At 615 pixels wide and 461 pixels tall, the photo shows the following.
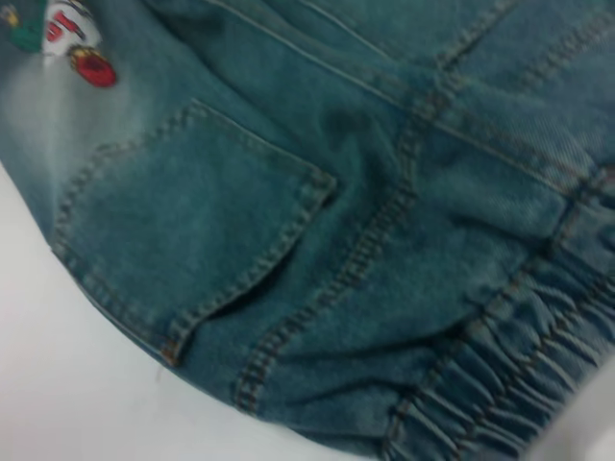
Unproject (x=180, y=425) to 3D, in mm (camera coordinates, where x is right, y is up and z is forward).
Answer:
(-57, -83, 250)

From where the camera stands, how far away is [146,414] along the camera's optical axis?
0.26m

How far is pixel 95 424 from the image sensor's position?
0.861ft

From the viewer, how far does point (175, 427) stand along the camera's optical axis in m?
0.25

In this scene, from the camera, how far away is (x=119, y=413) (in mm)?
261

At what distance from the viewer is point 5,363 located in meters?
0.29

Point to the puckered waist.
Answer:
(508, 376)

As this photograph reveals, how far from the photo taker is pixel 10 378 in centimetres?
28.5

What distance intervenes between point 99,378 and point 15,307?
0.07 metres

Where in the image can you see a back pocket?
[192,231]

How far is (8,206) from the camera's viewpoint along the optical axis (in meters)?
0.33

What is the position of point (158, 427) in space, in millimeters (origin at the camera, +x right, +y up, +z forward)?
(-67, -84, 253)

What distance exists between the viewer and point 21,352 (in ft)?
0.95
